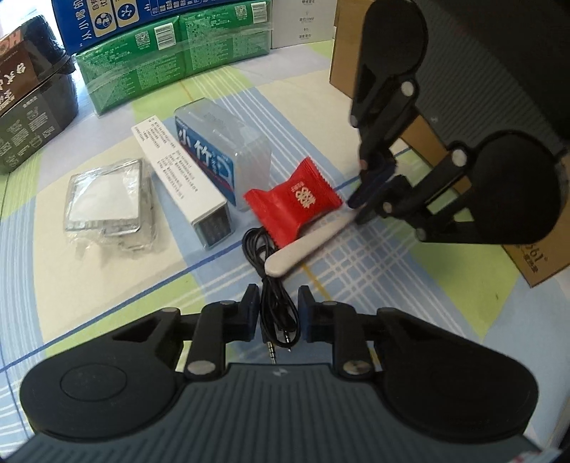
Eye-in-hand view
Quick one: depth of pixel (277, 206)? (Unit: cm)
17.9 centimetres.
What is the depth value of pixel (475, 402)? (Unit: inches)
It's 1.5 inches away.
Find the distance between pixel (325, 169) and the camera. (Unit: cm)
About 22.0 centimetres from the camera.
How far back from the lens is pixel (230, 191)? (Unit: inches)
Estimated at 7.1 inches.
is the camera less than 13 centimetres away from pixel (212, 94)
No.
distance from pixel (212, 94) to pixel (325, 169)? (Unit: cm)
Roughly 16.6 centimetres in a straight line.
